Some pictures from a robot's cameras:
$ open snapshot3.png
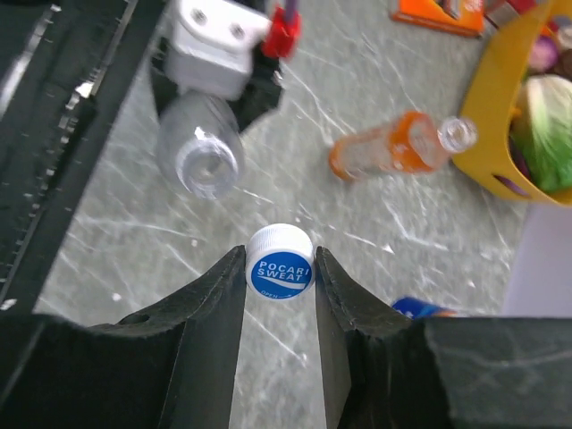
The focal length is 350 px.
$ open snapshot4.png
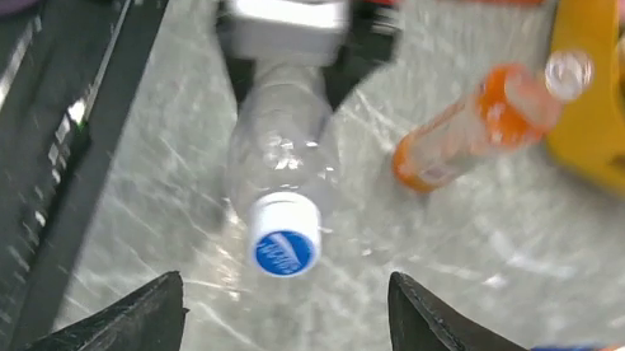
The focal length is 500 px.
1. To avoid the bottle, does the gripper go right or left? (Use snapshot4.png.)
Left.
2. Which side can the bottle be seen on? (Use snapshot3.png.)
Right.
